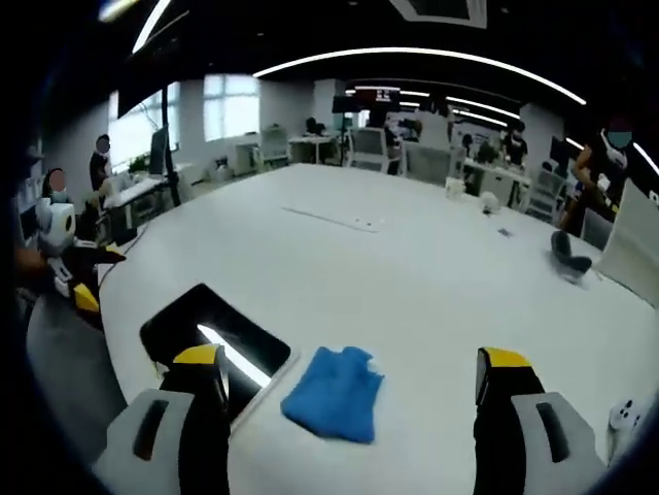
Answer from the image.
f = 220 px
Query: Measure the blue cleaning cloth at pixel (x=335, y=395) to the white bench at pixel (x=412, y=278), straight line.
A: 16.2 centimeters
B: 24.8 centimeters
Result: B
Query: Give the range difference of the white bench at pixel (x=412, y=278) relative to the blue cleaning cloth at pixel (x=335, y=395).
A: 12.9 centimeters
B: 8.8 centimeters
C: 27.5 centimeters
D: 18.9 centimeters
Result: D
Query: Estimate, in the real 3D scene, the distance from the spot at pixel (x=236, y=256) to the spot at pixel (x=435, y=333).
A: 170.9 centimeters
B: 81.7 centimeters
C: 39.1 centimeters
Result: C
Query: is the spot at pixel (x=343, y=110) more distant from the lens than the spot at pixel (x=236, y=256)
A: Yes
B: No
Result: A
Query: Give me the depth of the spot at pixel (x=435, y=333).
A: 26.7 centimeters
B: 13.1 centimeters
C: 18.7 centimeters
D: 38.1 centimeters
Result: A
